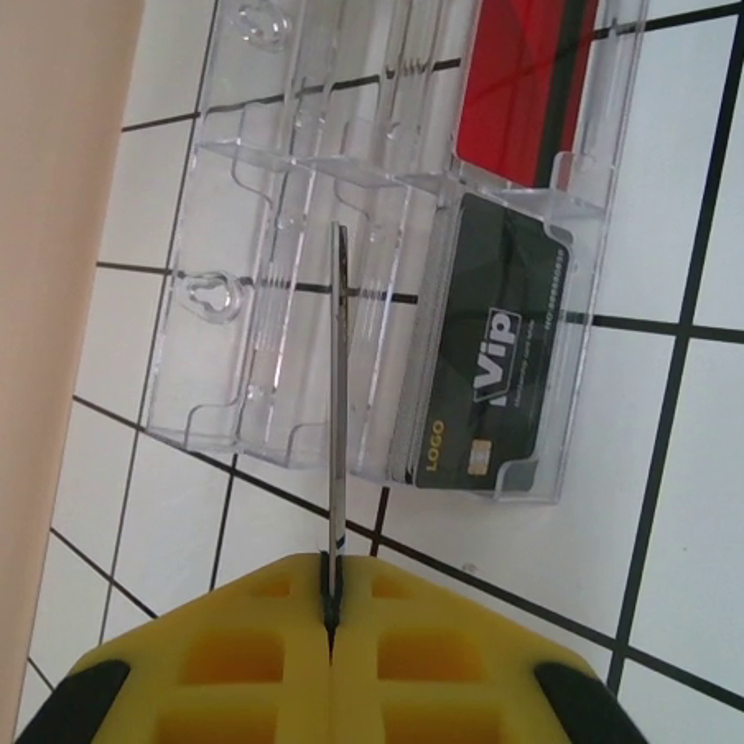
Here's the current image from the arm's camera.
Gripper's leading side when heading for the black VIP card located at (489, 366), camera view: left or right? right
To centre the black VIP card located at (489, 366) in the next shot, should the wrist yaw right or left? right
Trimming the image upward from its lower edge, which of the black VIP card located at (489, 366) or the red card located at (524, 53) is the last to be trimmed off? the red card
